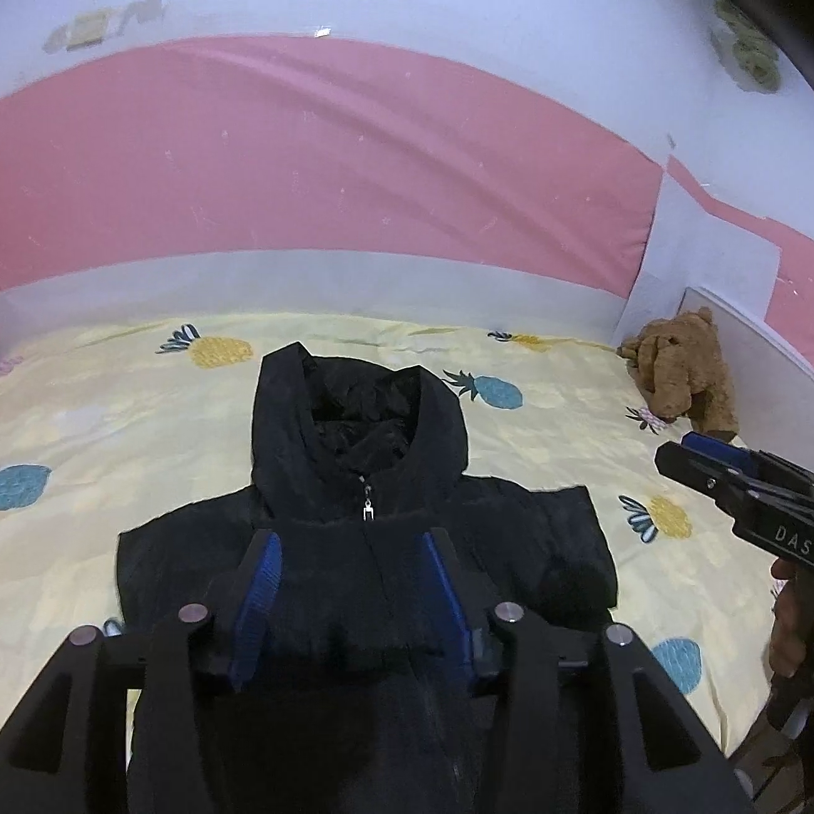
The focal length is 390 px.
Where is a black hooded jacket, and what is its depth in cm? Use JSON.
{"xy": [349, 719], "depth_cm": 23.0}
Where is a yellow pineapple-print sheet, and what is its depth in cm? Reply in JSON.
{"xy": [113, 431], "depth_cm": 46.6}
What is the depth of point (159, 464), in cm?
44.3
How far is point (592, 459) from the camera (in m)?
0.579
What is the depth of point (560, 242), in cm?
74.5
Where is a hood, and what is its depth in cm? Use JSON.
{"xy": [339, 427], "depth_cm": 52.4}
